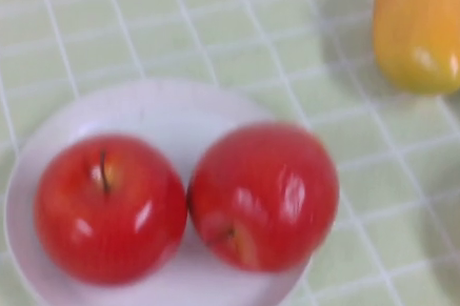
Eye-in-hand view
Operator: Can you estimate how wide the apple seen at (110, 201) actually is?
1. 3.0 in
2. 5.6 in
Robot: 1
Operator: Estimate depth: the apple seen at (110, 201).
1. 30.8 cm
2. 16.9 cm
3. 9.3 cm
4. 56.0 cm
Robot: 1
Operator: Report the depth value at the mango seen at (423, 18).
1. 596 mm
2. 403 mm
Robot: 2
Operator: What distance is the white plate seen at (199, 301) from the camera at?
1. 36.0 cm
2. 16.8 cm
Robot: 1
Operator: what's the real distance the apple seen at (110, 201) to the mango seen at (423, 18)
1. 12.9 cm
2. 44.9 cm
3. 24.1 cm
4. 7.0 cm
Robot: 3
